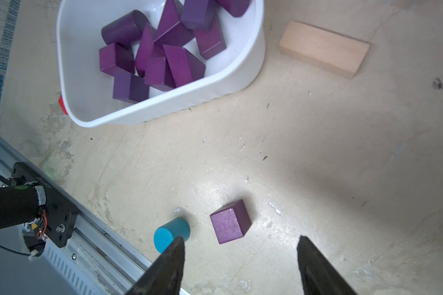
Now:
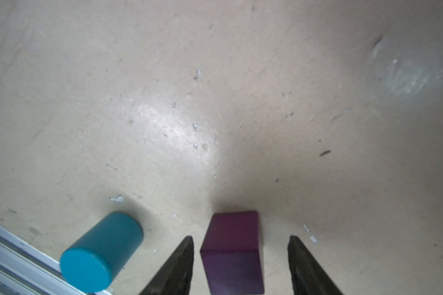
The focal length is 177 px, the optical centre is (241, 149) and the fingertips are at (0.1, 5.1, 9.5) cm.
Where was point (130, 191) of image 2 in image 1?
[182, 204]
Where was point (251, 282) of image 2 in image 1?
[235, 229]
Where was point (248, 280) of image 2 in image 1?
[233, 228]
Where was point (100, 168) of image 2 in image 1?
[169, 194]
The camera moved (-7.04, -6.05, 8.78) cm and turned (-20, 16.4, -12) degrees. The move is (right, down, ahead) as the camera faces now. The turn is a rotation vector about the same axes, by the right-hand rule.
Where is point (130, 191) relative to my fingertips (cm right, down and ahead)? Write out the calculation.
Same point in image 1: (182, 204)
Lens distortion: small
With the camera's turn undone = (182, 204) rotated by (20, -16.4, 12) degrees = (116, 123)
Disparity in y = 123 - 191 = -68 px
Pixels from centre = 123 - 149 = -26 px
Depth = (focal length * move down - pixels from centre * move ahead) / disparity = (177 * (-6.05) - (-26) * 8.78) / (-68) = (-1070.85 - (-228.28)) / (-68) = -842.57 / (-68) = 12.4 cm
Right of the camera = (x - centre x) * depth / focal length = (130 - 241) * 12.4 / 177 = -7.8 cm
Down from the camera = (y - centre y) * depth / focal length = (191 - 149) * 12.4 / 177 = 2.9 cm
From the fingertips = (right, down, depth) - fingertips = (-7.8, 2.9, 12.4) - (0.1, 5.1, 9.5) = (-7.9, -2.2, 2.9) cm
Is that point where the fingertips would close? no
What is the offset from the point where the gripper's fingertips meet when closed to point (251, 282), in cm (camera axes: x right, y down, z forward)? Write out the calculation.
Same point in image 1: (235, 229)
Lens distortion: small
With the camera's turn undone = (235, 229) rotated by (20, -16.4, 12) degrees = (175, 157)
Disparity in y = 157 - 282 = -125 px
Pixels from centre = 157 - 149 = 8 px
Depth = (focal length * move down - pixels from centre * move ahead) / disparity = (177 * (-6.05) - 8 * 8.78) / (-125) = (-1070.85 - 70.24) / (-125) = -1141.09 / (-125) = 9.1 cm
Right of the camera ≈ 0.5 cm
Down from the camera ≈ 6.4 cm
From the fingertips = (right, down, depth) - fingertips = (0.5, 6.4, 9.1) - (0.1, 5.1, 9.5) = (0.4, 1.3, -0.4) cm
Is that point where the fingertips would close? maybe
